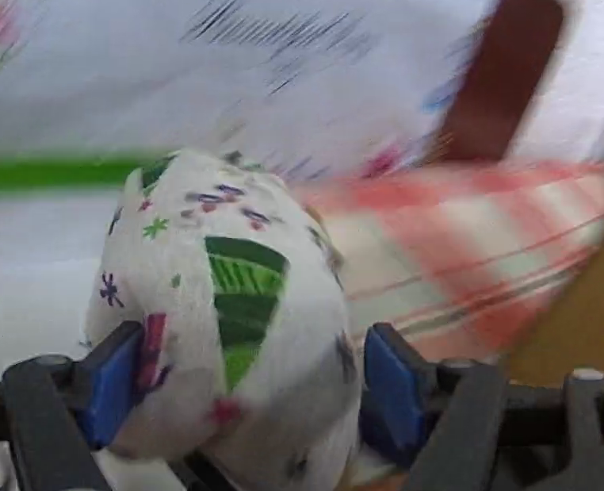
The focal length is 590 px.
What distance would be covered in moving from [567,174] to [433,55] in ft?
1.417

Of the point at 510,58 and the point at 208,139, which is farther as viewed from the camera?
the point at 510,58

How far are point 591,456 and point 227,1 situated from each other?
34.2cm

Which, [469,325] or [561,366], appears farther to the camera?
[469,325]

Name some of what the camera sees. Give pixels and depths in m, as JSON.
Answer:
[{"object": "red checked tablecloth", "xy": [468, 242], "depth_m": 0.530}, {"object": "white printed cloth pouch", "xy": [223, 305], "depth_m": 0.120}, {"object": "floral bag", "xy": [151, 4], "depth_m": 0.317}]

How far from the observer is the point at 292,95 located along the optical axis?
44.0 cm

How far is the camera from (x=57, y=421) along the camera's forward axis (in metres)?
0.077

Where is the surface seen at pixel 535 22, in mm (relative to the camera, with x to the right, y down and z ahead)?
(269, -245, 598)

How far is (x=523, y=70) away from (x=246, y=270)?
627mm

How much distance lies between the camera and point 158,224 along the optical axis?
128 mm

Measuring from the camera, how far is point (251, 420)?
118 millimetres

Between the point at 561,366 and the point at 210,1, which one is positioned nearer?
the point at 561,366

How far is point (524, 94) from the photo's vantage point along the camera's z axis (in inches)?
26.97

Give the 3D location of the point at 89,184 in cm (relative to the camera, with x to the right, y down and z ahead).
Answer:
(-11.4, -3.2, 30.1)

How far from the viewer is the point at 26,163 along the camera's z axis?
0.269m

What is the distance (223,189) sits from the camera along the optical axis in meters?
0.135

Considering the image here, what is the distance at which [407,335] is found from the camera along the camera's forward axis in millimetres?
390
